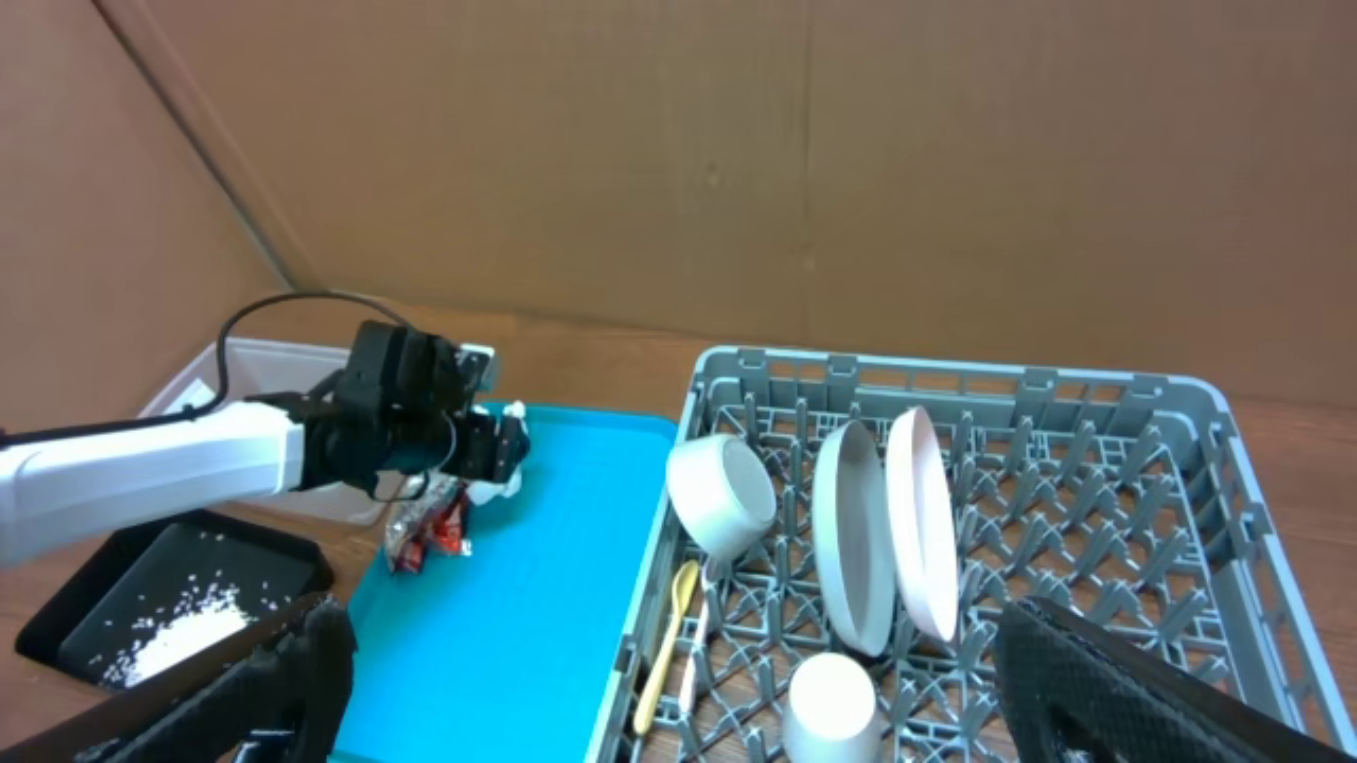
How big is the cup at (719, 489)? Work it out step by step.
True size ≈ 10.3 cm
Edge pixels: (695, 440), (748, 546)
Size in the image = √((748 − 695)² + (546 − 440)²) = 119 px
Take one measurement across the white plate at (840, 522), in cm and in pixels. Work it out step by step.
True size ≈ 16.9 cm
Edge pixels: (838, 428), (865, 653)
Size in the image = √((865 − 838)² + (653 − 428)²) = 227 px
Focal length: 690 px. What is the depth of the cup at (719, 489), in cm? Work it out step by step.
Depth = focal length × true size ÷ size in the image = 690 × 10.3 ÷ 119 = 59.7 cm
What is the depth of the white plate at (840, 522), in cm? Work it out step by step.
Depth = focal length × true size ÷ size in the image = 690 × 16.9 ÷ 227 = 51.4 cm
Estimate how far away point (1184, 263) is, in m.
0.638
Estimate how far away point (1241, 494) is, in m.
0.563
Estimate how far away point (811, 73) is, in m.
0.618
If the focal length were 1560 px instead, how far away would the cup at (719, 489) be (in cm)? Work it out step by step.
Depth = focal length × true size ÷ size in the image = 1560 × 10.3 ÷ 119 = 135.0 cm
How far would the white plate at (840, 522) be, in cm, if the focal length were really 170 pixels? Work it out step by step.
Depth = focal length × true size ÷ size in the image = 170 × 16.9 ÷ 227 = 12.7 cm
